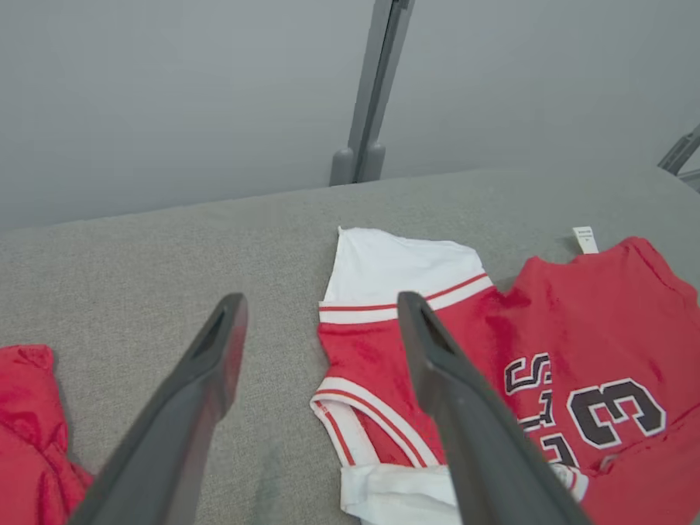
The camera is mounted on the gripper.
Prompt: If you measured from the camera, would point (x=636, y=147) or point (x=273, y=366) be closer?
Response: point (x=273, y=366)

Prompt: Quick one: depth of point (x=171, y=55)?
Response: 490 millimeters

Prompt: For point (x=322, y=1) and point (x=546, y=17), whose distance to the camera is larger?
Response: point (x=546, y=17)

Prompt: Let me know the depth of point (x=27, y=166).
Response: 511 millimeters

Prompt: Checking: how far is point (x=171, y=55) from point (x=273, y=366)?
Response: 448 millimeters

Prompt: Estimate the distance from the camera to point (x=310, y=58).
Response: 567 millimeters

